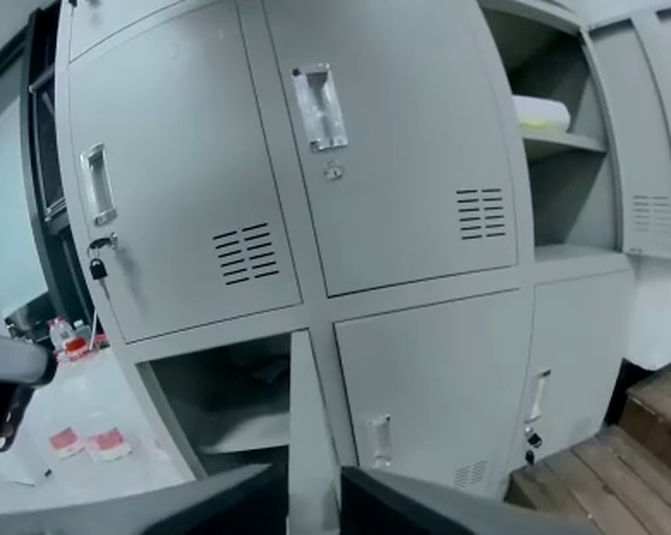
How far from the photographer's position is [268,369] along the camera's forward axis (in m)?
0.611

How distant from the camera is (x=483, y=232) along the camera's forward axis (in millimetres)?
319

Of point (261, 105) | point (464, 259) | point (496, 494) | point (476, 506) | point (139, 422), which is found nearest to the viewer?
point (476, 506)

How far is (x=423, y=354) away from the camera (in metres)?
0.323

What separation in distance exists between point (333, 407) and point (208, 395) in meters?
0.353

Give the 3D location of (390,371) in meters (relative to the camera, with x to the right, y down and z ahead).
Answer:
(0.075, 0.135, 0.321)

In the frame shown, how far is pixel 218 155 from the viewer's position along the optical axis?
286 mm

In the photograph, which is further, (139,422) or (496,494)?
(139,422)

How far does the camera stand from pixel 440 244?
316 mm

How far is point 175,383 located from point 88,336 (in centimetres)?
84.9

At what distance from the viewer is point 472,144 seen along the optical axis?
30.9 cm

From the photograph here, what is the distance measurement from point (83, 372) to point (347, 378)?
72.7 centimetres

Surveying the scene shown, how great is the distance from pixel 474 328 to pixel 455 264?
0.302 ft

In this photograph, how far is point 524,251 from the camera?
0.326 m

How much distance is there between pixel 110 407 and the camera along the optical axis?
486 millimetres

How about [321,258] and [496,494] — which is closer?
[321,258]

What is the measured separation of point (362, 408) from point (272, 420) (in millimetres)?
226

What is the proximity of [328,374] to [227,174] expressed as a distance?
27.8 cm

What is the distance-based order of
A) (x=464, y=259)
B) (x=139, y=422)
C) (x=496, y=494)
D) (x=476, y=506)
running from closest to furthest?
1. (x=476, y=506)
2. (x=464, y=259)
3. (x=496, y=494)
4. (x=139, y=422)

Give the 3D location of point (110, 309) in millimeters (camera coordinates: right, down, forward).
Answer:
(-311, 41, 285)

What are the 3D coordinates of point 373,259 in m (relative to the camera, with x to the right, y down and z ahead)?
(0.044, -0.010, 0.311)

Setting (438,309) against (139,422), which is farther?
(139,422)

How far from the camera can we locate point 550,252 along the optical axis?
351 millimetres
